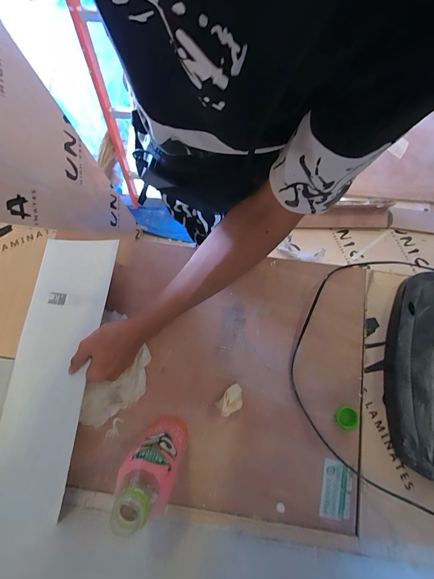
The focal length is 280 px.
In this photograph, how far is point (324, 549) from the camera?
0.400m

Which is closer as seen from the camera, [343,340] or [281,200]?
[281,200]

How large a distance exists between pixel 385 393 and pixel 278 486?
21.9 cm

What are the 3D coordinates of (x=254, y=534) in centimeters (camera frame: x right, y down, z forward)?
(5.6, 35.9, 40.8)

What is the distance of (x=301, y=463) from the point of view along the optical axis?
42.6 centimetres

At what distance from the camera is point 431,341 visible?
41.4 cm

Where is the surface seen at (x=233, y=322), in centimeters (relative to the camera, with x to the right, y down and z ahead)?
(2.8, 5.5, 47.0)

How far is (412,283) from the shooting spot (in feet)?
1.503

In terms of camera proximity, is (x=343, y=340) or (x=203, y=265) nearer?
(x=203, y=265)

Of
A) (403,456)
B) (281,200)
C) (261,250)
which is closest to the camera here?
(281,200)

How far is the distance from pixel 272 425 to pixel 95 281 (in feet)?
1.181

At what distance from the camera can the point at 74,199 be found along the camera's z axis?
94.1 cm

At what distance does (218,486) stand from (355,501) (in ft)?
0.671

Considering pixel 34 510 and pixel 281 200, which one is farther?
pixel 34 510

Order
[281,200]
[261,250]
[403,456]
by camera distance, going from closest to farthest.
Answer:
[281,200] < [261,250] < [403,456]

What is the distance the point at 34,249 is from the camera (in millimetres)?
502

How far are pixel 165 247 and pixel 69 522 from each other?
42.6cm

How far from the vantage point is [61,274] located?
0.477m

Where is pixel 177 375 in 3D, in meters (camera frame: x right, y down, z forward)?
(-0.064, 0.140, 0.454)

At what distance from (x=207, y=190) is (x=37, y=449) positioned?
47.7 cm

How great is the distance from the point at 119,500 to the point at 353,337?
39.2 centimetres

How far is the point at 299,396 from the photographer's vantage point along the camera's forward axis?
0.441 meters

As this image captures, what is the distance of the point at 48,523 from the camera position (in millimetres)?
369
